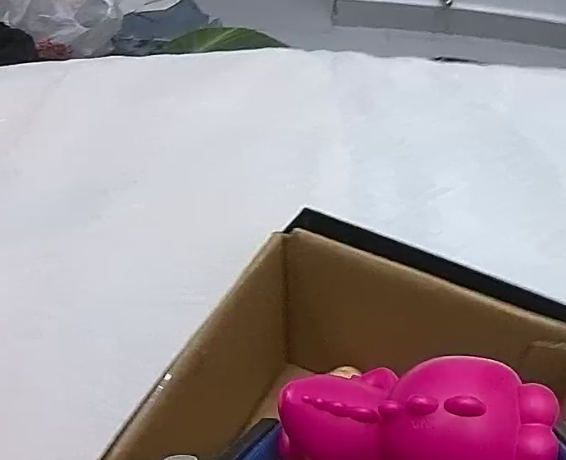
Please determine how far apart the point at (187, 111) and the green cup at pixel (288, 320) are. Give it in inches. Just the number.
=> can't see any green cup
At which pixel can you see an open cardboard box, and how far away, in inches?
=> (241, 334), 10.6 in
